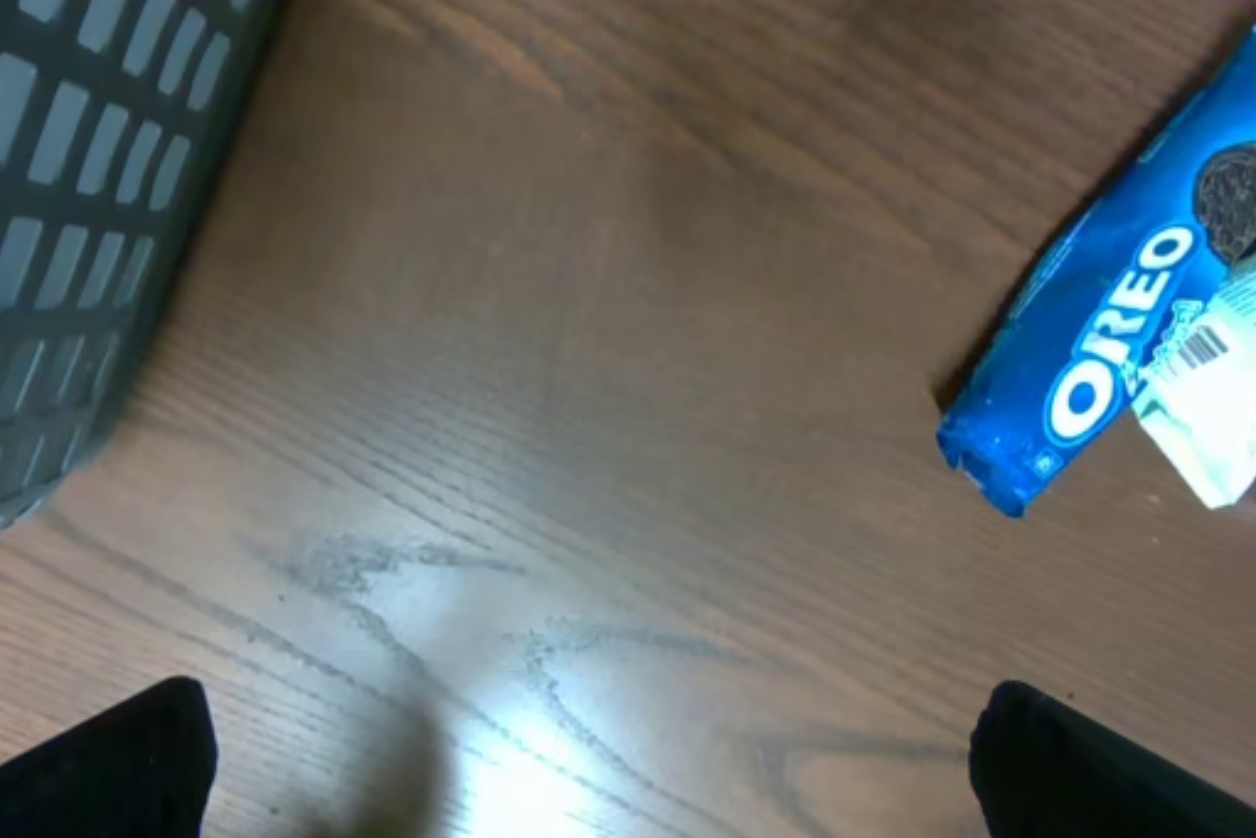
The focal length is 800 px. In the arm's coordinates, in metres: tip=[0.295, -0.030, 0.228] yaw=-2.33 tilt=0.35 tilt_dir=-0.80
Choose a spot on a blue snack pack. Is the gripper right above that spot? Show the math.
Blue snack pack: pixel (1131, 272)
Spot straight below the gripper: (576, 462)
Error right in the picture: about 0.205 m
Error up in the picture: about 0.077 m
Picture right, in the arm's axes = (cos(yaw), sin(yaw)) = (cos(-2.33), sin(-2.33)) = (-0.688, -0.725)
Picture up, in the arm's axes = (-sin(yaw), cos(yaw)) = (0.725, -0.688)
Move = error right * picture right + error up * picture up = 0.205 * (-0.688, -0.725) + 0.077 * (0.725, -0.688) = (-0.085, -0.202) m
Goal = tip + move = (0.295, -0.030) + (-0.085, -0.202) = (0.210, -0.232) m
Length of the move = sqrt((-0.085)^2 + (-0.202)^2) = 0.219 m
Lined up (within 0.02 m)? 0.219 >= 0.02, so no
